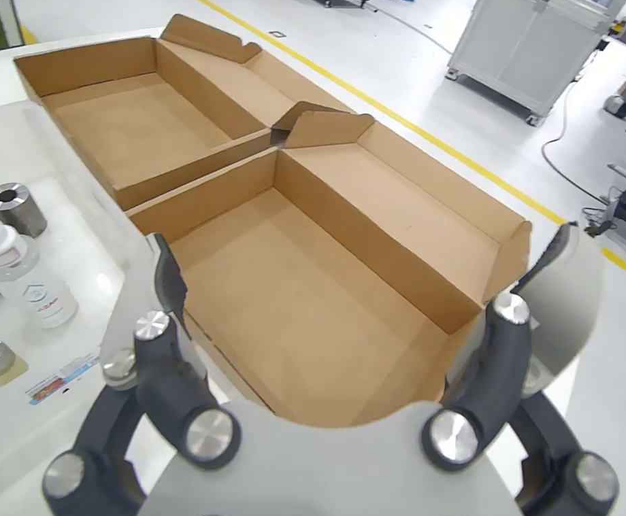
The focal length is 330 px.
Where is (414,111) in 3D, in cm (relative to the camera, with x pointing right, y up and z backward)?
(66.7, 98.1, -202.4)

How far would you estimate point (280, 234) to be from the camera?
0.43 metres

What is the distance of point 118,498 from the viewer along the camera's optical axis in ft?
0.24

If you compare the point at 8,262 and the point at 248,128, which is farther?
the point at 248,128

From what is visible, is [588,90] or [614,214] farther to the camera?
[588,90]

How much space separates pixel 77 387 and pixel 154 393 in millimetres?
257

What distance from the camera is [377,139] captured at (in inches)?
22.27

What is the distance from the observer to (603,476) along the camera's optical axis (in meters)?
0.06

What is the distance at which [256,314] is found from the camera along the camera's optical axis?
365 mm

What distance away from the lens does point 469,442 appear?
0.06 meters

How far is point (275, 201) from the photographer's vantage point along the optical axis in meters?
0.46

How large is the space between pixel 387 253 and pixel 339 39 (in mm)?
2802

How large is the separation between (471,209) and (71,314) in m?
0.54

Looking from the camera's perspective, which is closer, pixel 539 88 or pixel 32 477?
pixel 32 477

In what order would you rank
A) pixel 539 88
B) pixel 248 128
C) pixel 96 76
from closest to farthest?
1. pixel 248 128
2. pixel 96 76
3. pixel 539 88

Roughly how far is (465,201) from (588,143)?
2822 mm

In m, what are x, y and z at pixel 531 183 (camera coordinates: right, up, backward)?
(1.294, 0.428, -1.758)

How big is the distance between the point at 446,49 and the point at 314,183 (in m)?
3.57

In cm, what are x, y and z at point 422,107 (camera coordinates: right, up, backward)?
(74.2, 104.2, -208.0)

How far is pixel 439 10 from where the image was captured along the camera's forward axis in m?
4.02

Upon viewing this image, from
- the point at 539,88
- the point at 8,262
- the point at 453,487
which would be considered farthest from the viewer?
the point at 539,88

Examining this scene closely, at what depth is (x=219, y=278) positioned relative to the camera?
1.252 ft

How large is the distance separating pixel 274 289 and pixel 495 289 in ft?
0.82
